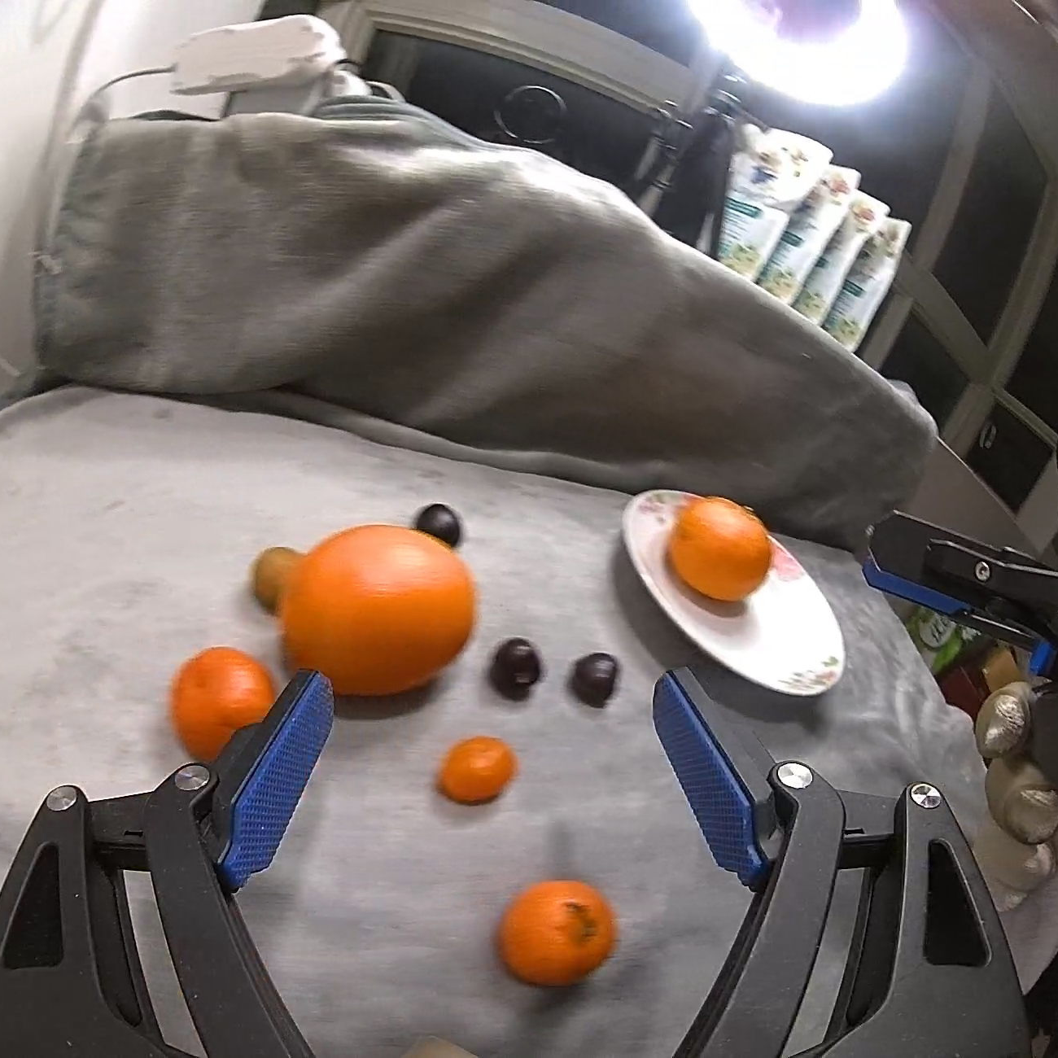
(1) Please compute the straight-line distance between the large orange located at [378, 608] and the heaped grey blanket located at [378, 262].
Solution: 208 millimeters
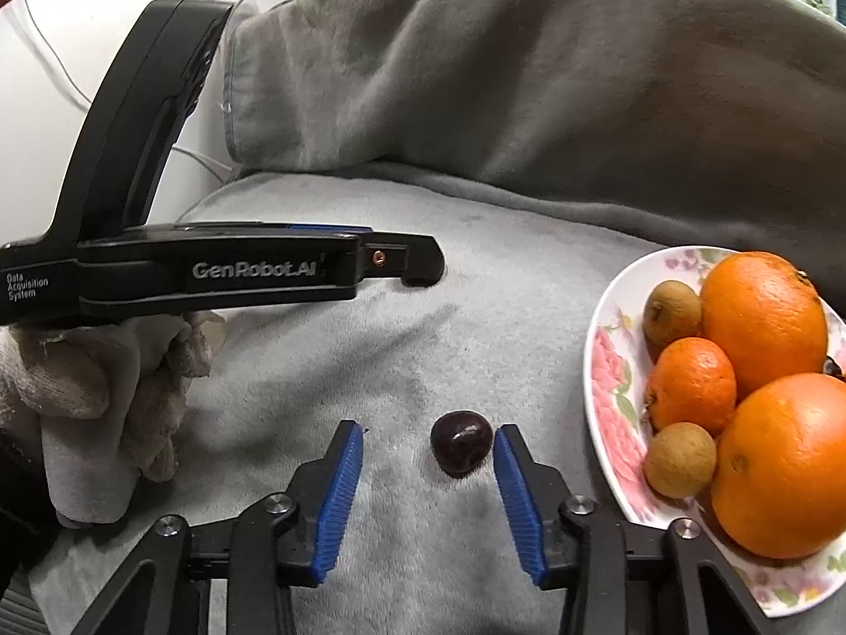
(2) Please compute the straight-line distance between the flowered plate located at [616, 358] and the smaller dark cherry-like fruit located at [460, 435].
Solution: 68 millimeters
